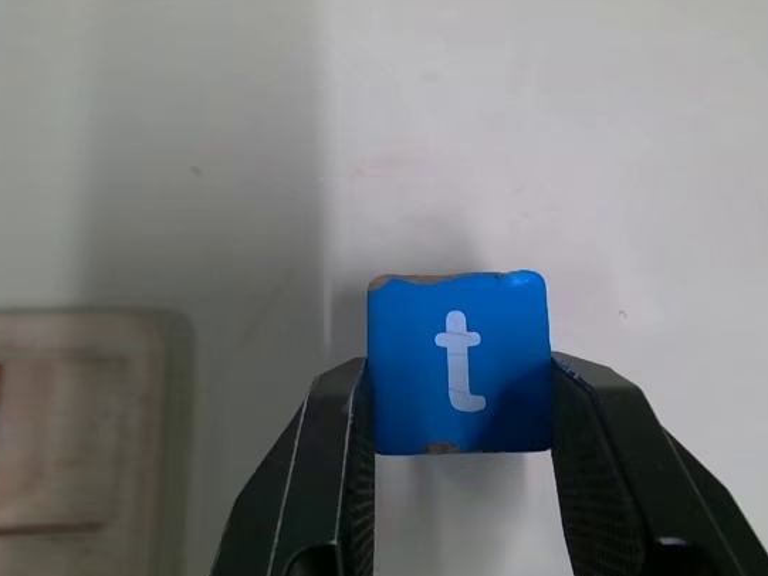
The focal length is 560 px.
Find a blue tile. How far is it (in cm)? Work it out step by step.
Location: (457, 362)
Edges: (368, 364), (550, 360)
Size in pixels = √((550 - 368)² + (364 - 360)²) = 182 px
Physical size ≈ 3.1 cm
Distance = focal length · physical size / size in pixels = 560 · 3.1 / 182 = 9.5 cm
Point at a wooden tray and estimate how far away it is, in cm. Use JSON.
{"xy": [60, 471], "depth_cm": 11.1}
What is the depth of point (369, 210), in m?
0.135
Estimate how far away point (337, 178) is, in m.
0.137
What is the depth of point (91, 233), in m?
0.129
